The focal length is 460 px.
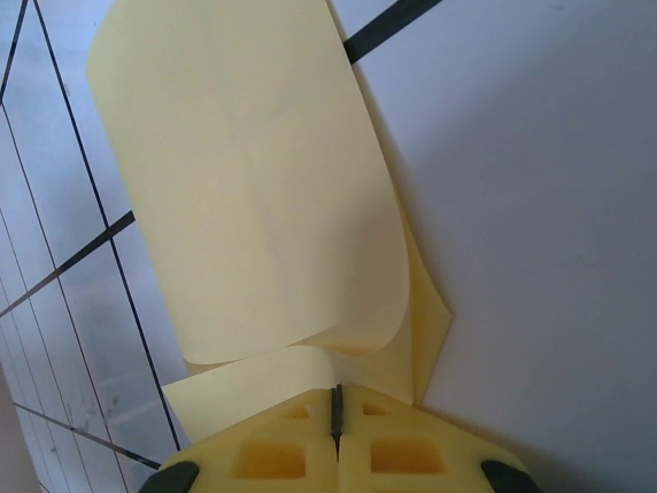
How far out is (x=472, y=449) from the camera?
0.069m

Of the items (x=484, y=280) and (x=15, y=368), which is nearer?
(x=484, y=280)

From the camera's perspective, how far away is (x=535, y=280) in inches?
2.42

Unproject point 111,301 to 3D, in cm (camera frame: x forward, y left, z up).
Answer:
(19.0, 9.1, -2.3)

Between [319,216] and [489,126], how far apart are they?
0.124 ft

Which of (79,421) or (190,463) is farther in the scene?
(79,421)

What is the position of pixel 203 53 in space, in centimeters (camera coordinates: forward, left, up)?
(10.3, 2.8, 4.4)

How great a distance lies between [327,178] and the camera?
0.085m

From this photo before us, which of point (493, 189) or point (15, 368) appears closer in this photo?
point (493, 189)

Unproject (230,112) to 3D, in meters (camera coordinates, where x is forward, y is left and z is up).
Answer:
(0.101, 0.022, 0.030)

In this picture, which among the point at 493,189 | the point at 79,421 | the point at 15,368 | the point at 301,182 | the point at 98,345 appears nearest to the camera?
the point at 493,189

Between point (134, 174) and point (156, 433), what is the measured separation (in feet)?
0.368

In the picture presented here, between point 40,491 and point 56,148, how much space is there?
567 millimetres

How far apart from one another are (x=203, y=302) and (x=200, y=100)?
56mm

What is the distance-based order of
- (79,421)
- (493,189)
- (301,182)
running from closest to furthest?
(493,189) < (301,182) < (79,421)

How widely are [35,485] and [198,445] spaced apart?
0.664 meters

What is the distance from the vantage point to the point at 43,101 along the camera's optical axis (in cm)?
19.5

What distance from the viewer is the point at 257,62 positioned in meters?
0.091

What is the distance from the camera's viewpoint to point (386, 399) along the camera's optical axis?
0.274 feet

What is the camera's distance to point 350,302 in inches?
3.42

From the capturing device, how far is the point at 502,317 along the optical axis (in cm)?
6.6

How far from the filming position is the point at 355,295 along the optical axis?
8.6cm

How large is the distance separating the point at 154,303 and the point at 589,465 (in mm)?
137
